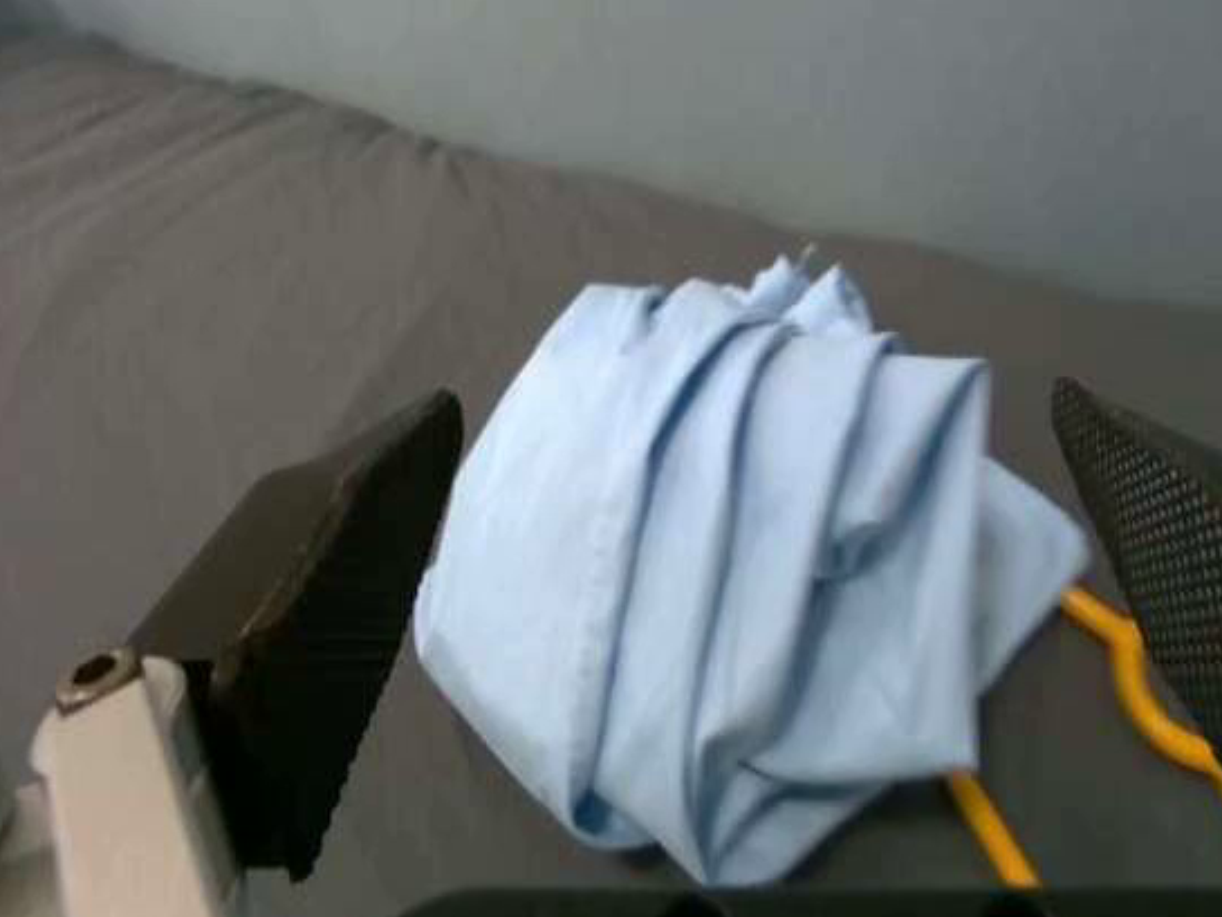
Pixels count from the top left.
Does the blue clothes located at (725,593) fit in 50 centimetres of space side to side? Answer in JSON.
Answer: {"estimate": true}
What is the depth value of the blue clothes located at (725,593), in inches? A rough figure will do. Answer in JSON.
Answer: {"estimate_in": 11}
